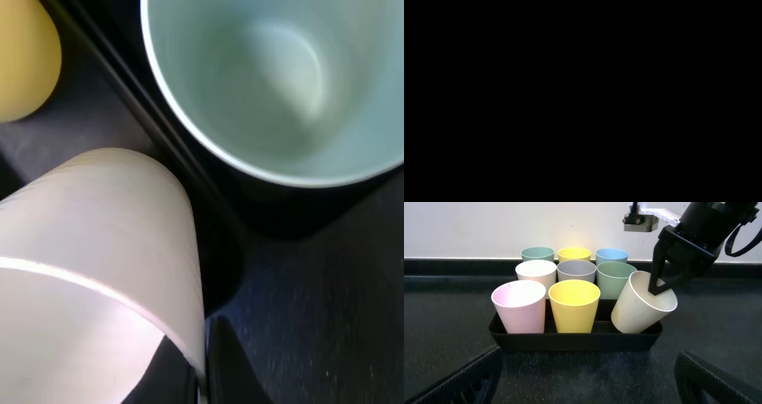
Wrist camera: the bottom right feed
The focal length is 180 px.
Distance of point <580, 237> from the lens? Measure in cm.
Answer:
Roughly 44.4 centimeters.
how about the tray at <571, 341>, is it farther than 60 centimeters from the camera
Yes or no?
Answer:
No
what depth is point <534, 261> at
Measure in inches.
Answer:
Its depth is about 14.0 inches.
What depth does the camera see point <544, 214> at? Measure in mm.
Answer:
It's about 416 millimeters away.
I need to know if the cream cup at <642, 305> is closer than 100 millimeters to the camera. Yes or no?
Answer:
No
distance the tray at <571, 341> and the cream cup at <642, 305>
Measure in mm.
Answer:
About 109 millimeters apart.
